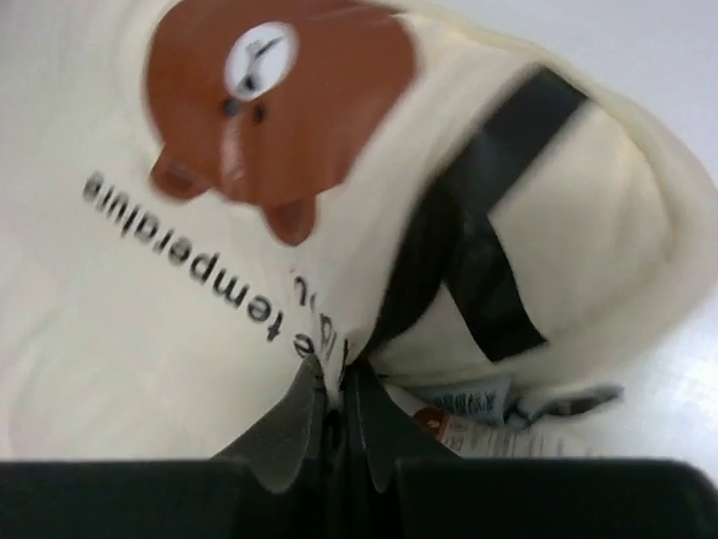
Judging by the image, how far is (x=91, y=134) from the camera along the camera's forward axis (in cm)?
26.9

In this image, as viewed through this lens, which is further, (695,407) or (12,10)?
(12,10)

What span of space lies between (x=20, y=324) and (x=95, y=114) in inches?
4.64

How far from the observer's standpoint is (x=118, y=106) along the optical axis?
263mm

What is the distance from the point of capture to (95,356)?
0.254 meters

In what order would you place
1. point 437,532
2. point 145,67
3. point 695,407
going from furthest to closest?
point 145,67
point 695,407
point 437,532

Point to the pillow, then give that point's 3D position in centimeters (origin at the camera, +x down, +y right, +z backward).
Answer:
(108,297), at (1.4, -12.4, -25.5)

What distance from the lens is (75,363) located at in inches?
10.12

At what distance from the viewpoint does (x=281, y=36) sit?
9.02 inches

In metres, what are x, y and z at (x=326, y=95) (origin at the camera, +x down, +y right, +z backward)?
(-0.071, -0.013, -0.218)

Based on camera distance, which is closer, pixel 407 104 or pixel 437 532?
pixel 437 532

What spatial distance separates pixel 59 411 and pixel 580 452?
9.32 inches

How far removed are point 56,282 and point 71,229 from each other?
29mm

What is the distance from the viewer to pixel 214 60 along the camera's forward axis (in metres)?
0.236

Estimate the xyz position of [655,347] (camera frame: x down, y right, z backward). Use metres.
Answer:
(0.027, 0.103, -0.183)

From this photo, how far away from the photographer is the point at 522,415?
0.603ft

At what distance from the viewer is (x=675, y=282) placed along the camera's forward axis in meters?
0.180

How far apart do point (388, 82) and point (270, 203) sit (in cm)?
6.9
